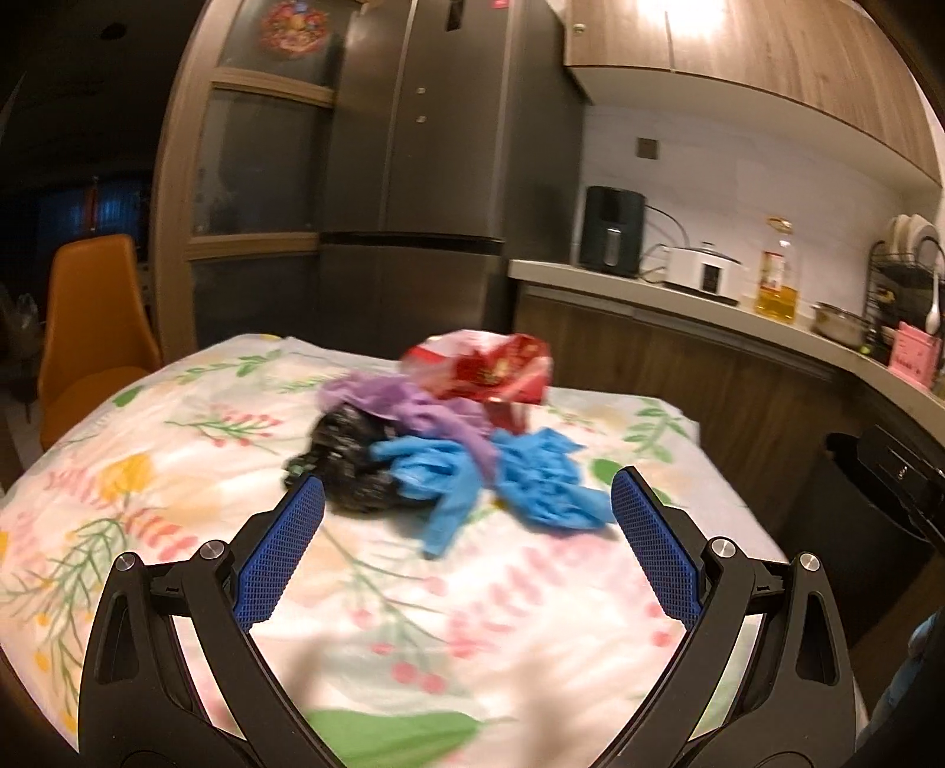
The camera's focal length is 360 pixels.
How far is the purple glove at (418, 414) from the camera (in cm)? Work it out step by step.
True span ≈ 12.8 cm
Edges: (336, 379), (496, 448)
Span in pixels = √((496 - 336)² + (448 - 379)²) = 174 px
Depth = focal length × true span / span in pixels = 360 × 12.8 / 174 = 26.5 cm
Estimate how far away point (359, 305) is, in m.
1.113
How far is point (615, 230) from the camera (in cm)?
101.9
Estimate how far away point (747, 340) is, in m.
0.666
